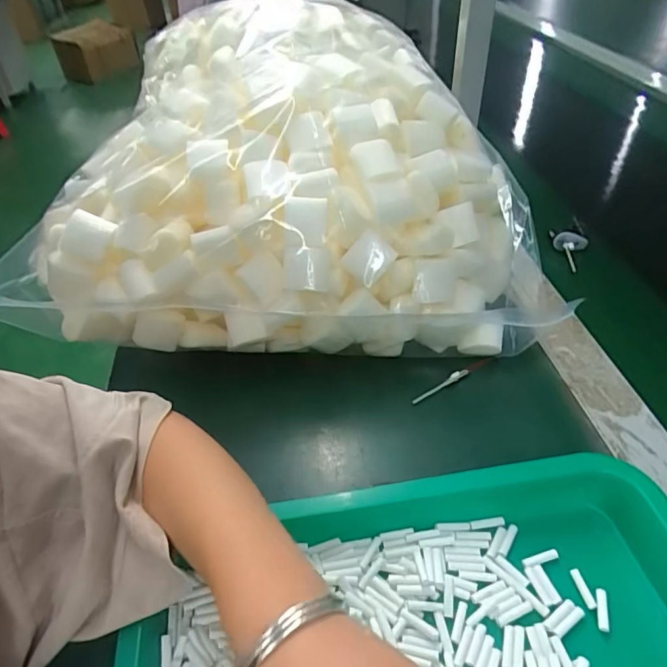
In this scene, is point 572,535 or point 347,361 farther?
point 347,361

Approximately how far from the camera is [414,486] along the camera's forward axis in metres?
0.31

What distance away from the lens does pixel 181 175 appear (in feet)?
1.25

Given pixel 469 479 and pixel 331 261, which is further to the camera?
pixel 331 261

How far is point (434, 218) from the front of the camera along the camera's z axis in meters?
0.41

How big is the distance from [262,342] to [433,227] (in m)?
0.17

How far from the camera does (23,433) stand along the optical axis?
24.4cm

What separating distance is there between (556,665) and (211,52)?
56.0cm

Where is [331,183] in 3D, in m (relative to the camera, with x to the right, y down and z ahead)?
(-0.002, -0.113, 0.379)

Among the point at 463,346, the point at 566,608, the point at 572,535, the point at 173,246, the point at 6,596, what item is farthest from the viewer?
the point at 463,346

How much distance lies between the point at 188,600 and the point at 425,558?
14.9cm

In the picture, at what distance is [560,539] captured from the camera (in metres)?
0.31

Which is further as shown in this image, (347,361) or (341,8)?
(341,8)

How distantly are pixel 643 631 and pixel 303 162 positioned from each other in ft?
1.23

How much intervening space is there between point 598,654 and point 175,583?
232 millimetres

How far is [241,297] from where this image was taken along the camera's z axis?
38.6 centimetres

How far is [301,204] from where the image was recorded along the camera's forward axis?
0.37 m

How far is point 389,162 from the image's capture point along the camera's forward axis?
38.7 centimetres

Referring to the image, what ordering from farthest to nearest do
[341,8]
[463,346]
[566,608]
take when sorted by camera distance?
[341,8] > [463,346] > [566,608]

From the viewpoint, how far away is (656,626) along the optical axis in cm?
27.5

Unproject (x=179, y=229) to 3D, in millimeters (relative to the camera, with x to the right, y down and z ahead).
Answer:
(-117, -78, 372)

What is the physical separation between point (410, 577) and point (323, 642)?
12.9 cm

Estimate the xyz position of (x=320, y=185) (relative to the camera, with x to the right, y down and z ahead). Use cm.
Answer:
(-1.0, -11.1, 37.8)
